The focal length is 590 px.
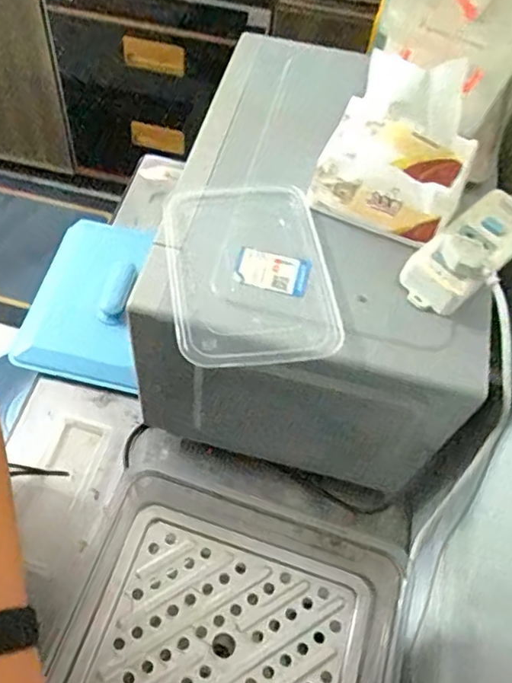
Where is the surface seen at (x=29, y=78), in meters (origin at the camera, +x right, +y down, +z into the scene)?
(-0.657, -0.759, 1.722)

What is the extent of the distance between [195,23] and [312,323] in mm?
1169

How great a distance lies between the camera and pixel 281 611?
52.3 cm

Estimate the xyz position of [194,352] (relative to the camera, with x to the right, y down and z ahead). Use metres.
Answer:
(-0.053, 0.010, 0.502)

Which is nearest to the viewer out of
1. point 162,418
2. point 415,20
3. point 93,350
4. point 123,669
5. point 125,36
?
point 123,669

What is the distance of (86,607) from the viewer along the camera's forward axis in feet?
1.725

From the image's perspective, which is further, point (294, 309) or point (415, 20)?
point (415, 20)

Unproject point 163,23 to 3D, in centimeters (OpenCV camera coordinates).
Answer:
(-22.3, -75.0, 145.1)

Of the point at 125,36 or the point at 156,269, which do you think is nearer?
the point at 156,269

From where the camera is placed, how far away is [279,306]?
1.811ft

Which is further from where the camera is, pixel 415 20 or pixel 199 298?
pixel 415 20

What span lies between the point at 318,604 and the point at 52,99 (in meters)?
1.693

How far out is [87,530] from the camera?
691 millimetres

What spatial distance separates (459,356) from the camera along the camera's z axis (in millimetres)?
516

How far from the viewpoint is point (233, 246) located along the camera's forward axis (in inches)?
23.09

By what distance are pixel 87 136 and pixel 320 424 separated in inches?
59.98

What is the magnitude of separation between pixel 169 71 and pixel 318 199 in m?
1.141

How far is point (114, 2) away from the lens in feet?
4.829

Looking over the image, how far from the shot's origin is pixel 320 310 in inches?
21.58

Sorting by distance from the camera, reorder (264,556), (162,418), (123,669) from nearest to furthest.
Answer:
1. (123,669)
2. (264,556)
3. (162,418)

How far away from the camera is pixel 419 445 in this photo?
617 millimetres

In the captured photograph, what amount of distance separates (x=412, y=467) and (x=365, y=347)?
189 millimetres

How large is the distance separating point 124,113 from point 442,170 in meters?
1.426
